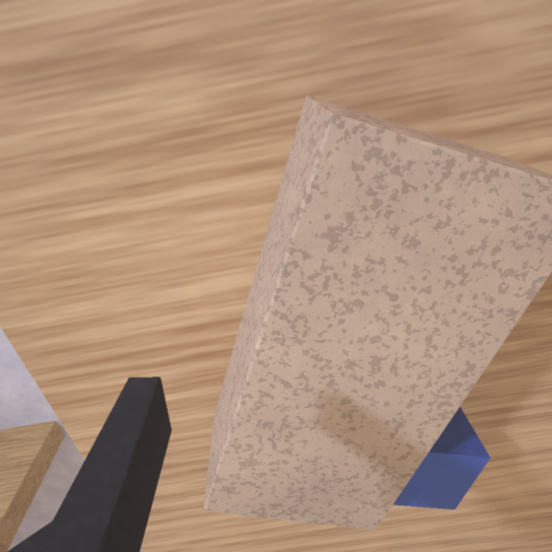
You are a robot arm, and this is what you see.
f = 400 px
- the spot at pixel <534, 470> L-R distance from jaws: right: 138 millimetres
- wrist cam up-down from the tool axis to the spot at pixel <373, 265>: up: 13 millimetres
- forward gripper travel left to the box at <371, 314>: 38 millimetres
- the spot at pixel <534, 470> z distance from camera: 247 millimetres
